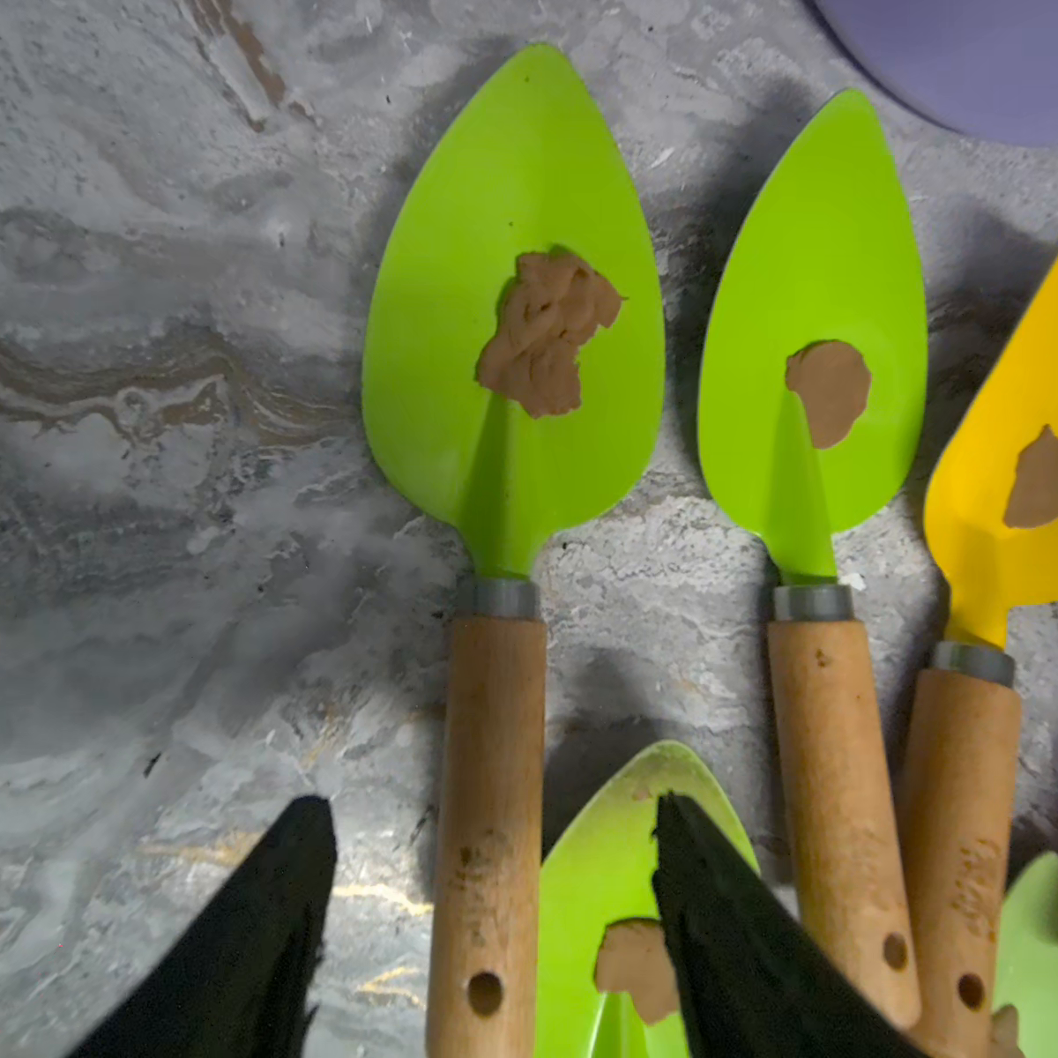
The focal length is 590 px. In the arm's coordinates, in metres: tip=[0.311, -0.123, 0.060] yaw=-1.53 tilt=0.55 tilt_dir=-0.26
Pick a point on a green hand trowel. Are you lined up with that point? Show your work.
Green hand trowel: pixel (523, 185)
Spot straight below the gripper: (480, 772)
Gap right in the picture ≈ 0.011 m
Gap up in the picture ≈ 0.122 m
Picture right, in the arm's axes = (cos(yaw), sin(yaw)) = (cos(-1.53), sin(-1.53)) = (0.041, -0.999)
Picture up, in the arm's axes = (-sin(yaw), cos(yaw)) = (0.999, 0.041)
Move = gap right × picture right + gap up × picture up = 0.011 × (0.041, -0.999) + 0.122 × (0.999, 0.041) = (0.122, -0.006) m
Goal = tip + move = (0.311, -0.123) + (0.122, -0.006) = (0.433, -0.129) m
Length of the move = √(0.122² + (-0.006)²) = 0.122 m
Lined up (within 0.02 m)? 0.122 ≥ 0.02, so no
